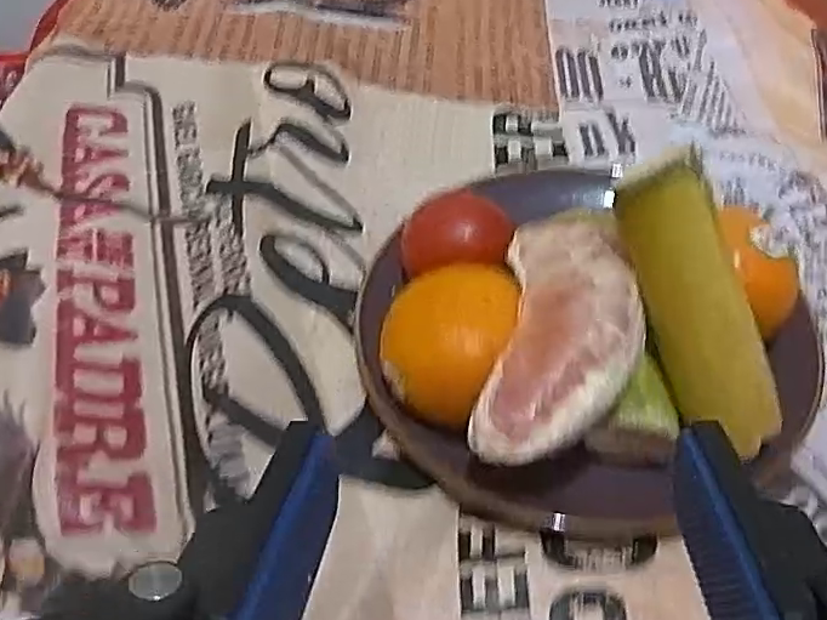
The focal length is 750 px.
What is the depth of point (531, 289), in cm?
26.0
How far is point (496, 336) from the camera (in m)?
0.251
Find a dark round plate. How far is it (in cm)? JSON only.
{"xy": [569, 498], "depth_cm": 24.7}
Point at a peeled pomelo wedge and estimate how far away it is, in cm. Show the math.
Location: (569, 352)
Edge pixels: (512, 331), (641, 361)
Apparent span = sqrt((641 - 512)^2 + (361 - 331)^2) = 132 px
Actual span ≈ 4.4 cm
Distance from the camera = focal length * actual span / apparent span = 750 * 4.4 / 132 = 25.0 cm
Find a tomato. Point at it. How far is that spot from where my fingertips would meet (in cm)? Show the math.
Where the fingertips would meet: pixel (506, 441), depth ≈ 13.1 cm
Tomato: pixel (460, 231), depth ≈ 29.4 cm
Ahead = object depth - fingertip depth = 29.4 - 13.1 = 16.3 cm
Right of the fingertips ≈ -1.9 cm
Down from the fingertips ≈ -4.1 cm
Distance = sqrt(ahead^2 + right^2 + down^2) = sqrt(16.3^2 + (-1.9)^2 + (-4.1)^2) = 16.9 cm
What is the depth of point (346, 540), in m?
0.236
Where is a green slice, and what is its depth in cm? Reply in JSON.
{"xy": [642, 407], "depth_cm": 25.0}
